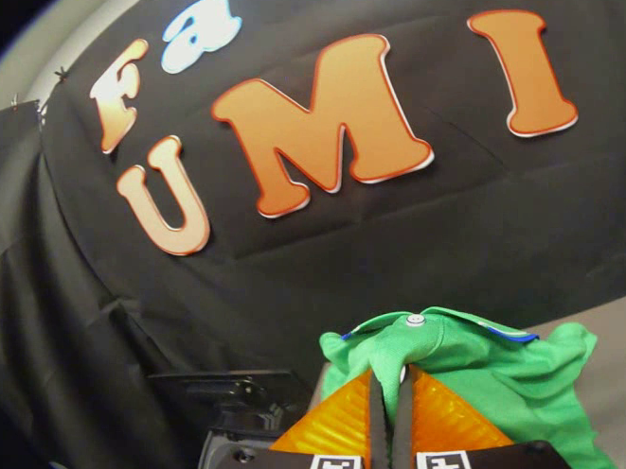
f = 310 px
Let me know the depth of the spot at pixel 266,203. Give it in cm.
51.9
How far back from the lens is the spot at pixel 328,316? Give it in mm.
583
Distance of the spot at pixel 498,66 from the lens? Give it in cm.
31.6
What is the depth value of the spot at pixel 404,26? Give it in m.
0.332
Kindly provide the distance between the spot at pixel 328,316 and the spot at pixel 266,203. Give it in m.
0.273
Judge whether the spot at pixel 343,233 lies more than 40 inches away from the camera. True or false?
False
